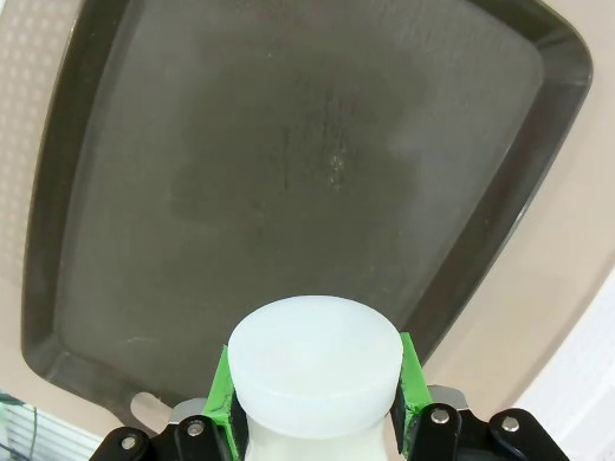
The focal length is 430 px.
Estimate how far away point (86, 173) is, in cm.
24.9
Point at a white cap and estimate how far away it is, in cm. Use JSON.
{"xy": [314, 358], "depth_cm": 12.0}
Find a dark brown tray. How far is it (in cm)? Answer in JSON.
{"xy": [263, 138], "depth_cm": 24.5}
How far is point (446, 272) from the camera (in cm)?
27.9
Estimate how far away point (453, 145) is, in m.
0.25
